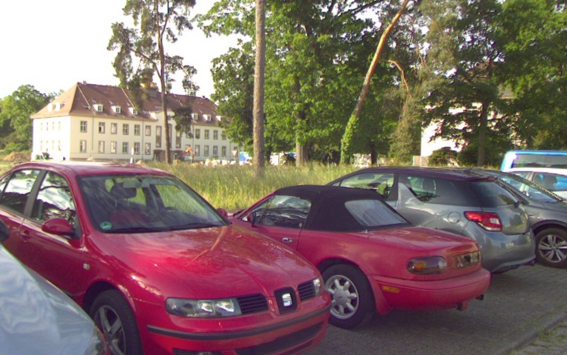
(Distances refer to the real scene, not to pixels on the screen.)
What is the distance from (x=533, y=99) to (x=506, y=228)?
51531 mm

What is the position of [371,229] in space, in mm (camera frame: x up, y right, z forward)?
(-470, 800, 5348)

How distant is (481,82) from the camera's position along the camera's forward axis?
50.4m

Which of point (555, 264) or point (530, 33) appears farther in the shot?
point (530, 33)

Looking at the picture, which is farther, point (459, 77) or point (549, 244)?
point (459, 77)

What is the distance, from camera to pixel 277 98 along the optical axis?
50092mm

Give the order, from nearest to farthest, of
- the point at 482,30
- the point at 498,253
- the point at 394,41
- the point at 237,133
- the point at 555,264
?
the point at 498,253, the point at 555,264, the point at 394,41, the point at 482,30, the point at 237,133

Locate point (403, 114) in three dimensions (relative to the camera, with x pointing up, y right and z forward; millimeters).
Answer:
(4782, 9157, 44732)

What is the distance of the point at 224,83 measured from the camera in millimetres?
72801

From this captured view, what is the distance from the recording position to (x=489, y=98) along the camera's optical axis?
173ft

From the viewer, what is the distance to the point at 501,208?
24.1ft

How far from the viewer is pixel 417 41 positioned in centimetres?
4654

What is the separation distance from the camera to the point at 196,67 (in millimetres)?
56364

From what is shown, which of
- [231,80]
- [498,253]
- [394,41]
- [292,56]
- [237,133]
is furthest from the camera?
[237,133]

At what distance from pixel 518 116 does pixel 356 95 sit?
57.4ft

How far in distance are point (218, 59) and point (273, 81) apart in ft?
97.5

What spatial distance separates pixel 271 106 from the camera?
4872cm

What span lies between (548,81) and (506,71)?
820 cm

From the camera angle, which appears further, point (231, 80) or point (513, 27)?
point (231, 80)

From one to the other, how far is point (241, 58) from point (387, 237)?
71.2 m

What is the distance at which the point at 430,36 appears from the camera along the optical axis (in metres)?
43.3

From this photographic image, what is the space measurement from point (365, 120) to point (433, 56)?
24.8ft

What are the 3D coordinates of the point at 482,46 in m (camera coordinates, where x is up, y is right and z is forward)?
(12.55, 19.30, 57.70)
